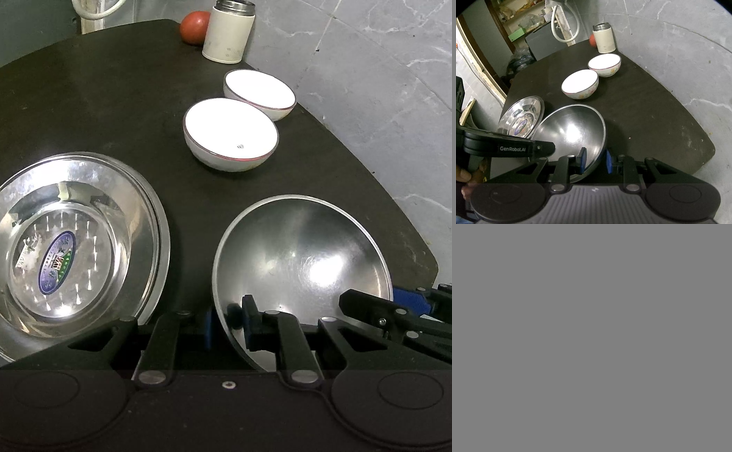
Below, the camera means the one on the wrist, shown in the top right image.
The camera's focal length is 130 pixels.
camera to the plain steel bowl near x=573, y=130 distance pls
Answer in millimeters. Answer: The range from the camera to the plain steel bowl near x=573, y=130 is 200 millimeters.
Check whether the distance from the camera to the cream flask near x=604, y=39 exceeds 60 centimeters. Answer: No
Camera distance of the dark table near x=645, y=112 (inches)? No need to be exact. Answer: The dark table near x=645, y=112 lies at roughly 9 inches from the camera.
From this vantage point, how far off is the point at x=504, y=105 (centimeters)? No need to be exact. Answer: The point at x=504, y=105 is at a depth of 41 centimeters.
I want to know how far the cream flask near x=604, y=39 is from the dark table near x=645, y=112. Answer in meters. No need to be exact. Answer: The direct distance between the cream flask near x=604, y=39 and the dark table near x=645, y=112 works out to 0.31 meters.
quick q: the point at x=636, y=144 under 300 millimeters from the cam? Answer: Yes
